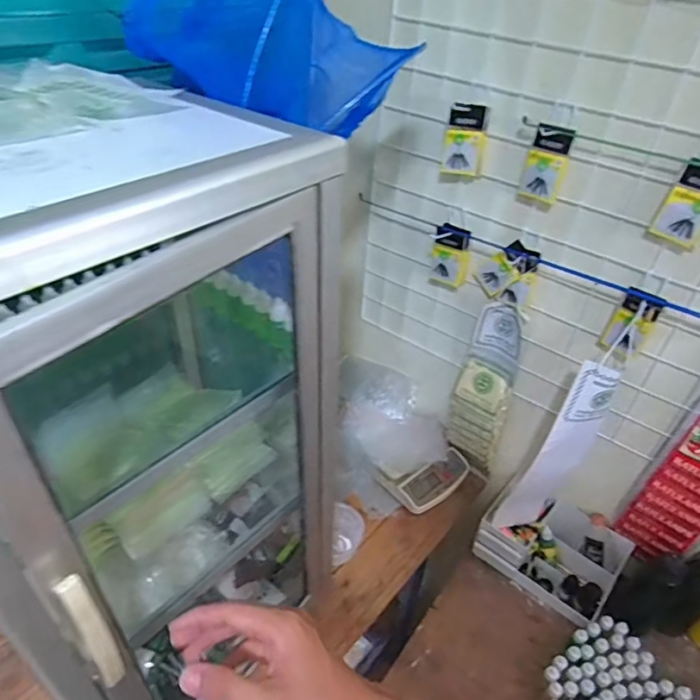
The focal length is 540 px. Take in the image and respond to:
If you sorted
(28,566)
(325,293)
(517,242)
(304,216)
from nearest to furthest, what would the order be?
(28,566) < (304,216) < (325,293) < (517,242)

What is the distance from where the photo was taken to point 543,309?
0.81 m

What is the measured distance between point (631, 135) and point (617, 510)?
607 millimetres

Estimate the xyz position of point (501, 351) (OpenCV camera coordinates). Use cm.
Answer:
(25.2, 0.2, 89.2)

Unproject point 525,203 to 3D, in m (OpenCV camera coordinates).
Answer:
(0.247, -0.207, 0.755)

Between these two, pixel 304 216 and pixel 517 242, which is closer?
pixel 304 216

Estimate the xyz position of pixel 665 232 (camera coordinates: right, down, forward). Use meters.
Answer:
(0.390, -0.145, 0.664)

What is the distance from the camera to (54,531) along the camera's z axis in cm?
34.8

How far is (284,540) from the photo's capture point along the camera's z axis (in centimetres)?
79.7

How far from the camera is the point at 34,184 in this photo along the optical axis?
1.085 ft

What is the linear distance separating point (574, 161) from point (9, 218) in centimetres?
64.2

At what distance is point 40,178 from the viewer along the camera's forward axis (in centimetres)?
33.8

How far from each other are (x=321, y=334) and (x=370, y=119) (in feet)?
1.54

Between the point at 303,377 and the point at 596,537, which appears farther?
the point at 596,537

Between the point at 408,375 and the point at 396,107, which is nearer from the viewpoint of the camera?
the point at 396,107

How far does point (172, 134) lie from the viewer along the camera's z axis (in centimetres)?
42.8

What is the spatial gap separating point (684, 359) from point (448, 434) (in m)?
0.43

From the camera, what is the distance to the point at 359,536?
35.20 inches

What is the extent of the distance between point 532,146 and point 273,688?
0.67 m

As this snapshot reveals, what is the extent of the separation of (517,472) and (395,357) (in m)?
0.32

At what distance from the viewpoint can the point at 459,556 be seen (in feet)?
3.47

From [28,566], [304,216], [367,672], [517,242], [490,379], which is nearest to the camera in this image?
[28,566]

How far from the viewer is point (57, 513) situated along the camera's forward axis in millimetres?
342
